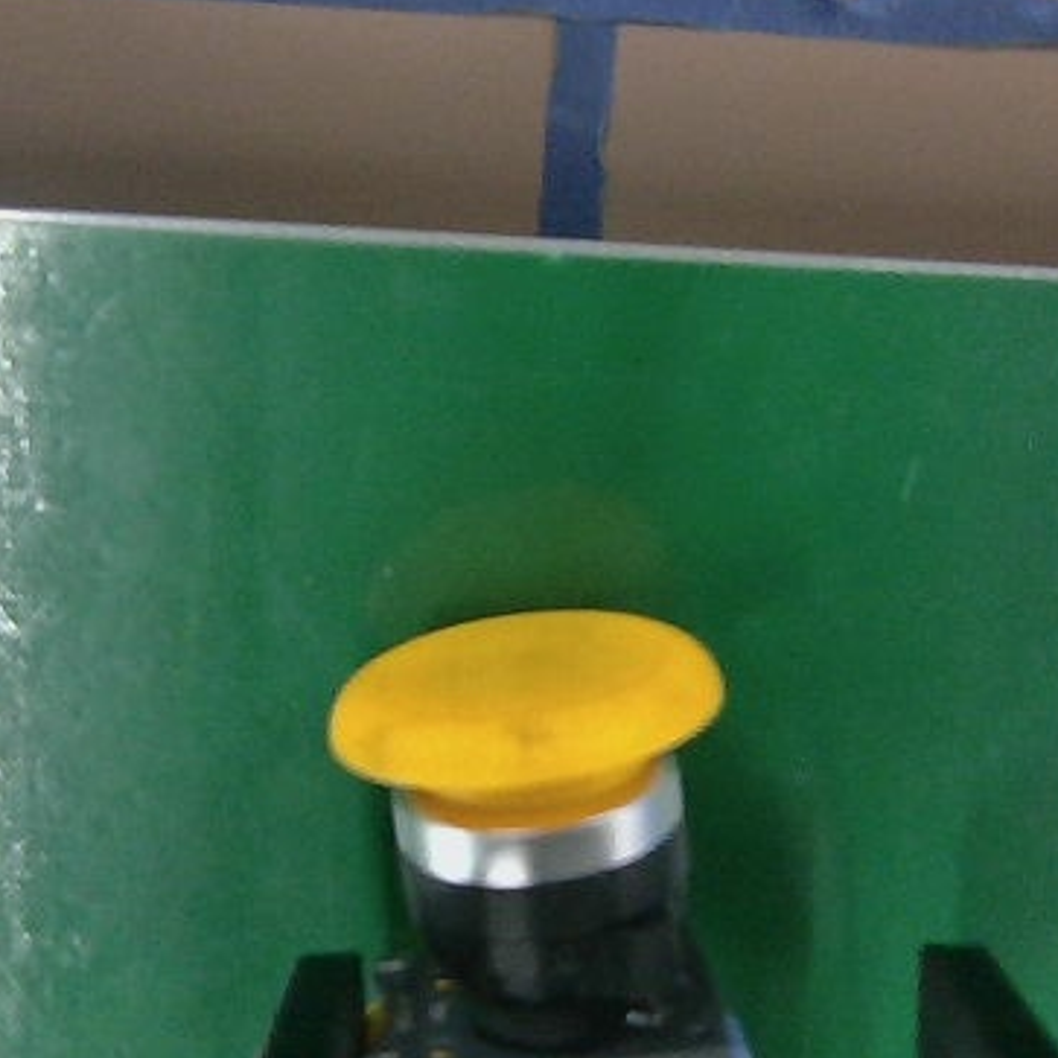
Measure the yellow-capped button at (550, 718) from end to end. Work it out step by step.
Real size ≈ 4.1 cm
Edge pixels: (333, 718), (712, 718)
Apparent size = 712 - 333 = 379 px
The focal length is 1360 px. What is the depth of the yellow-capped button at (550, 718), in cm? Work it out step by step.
Depth = focal length * real size / apparent size = 1360 * 4.1 / 379 = 14.7 cm
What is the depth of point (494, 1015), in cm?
14.3
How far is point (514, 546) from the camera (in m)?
0.15
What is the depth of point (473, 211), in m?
0.21
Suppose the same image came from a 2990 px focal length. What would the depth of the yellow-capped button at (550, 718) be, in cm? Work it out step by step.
Depth = focal length * real size / apparent size = 2990 * 4.1 / 379 = 32.3 cm
